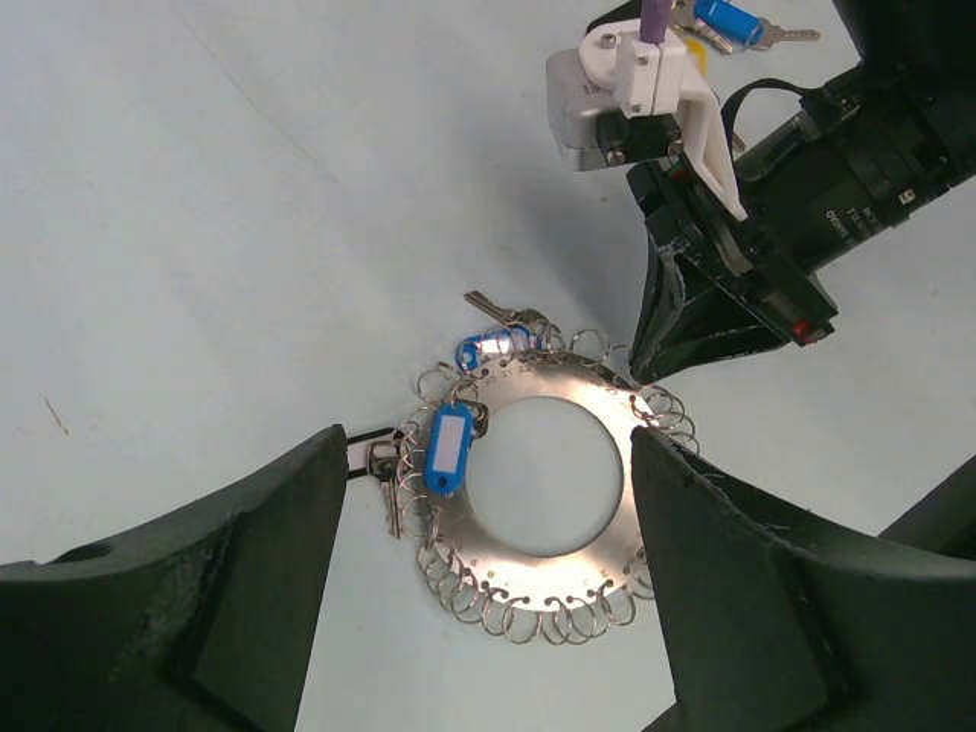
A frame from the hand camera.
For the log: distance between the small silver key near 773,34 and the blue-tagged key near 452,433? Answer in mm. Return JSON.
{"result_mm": 338}

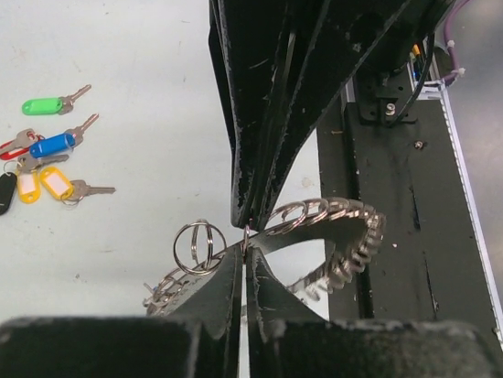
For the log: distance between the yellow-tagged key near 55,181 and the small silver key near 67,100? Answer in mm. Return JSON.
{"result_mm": 113}

